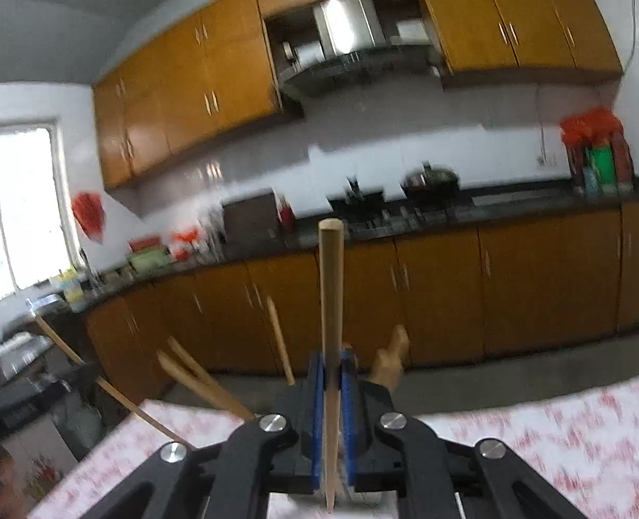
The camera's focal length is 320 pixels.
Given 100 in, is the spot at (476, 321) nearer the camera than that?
Yes.

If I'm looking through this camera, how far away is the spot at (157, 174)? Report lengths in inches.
89.3 in.

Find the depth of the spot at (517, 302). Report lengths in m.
1.286 m.

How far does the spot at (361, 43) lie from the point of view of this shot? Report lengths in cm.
143.0 cm.

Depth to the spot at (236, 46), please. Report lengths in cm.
154.6 cm.

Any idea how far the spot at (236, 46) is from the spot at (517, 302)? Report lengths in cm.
204.2 cm.

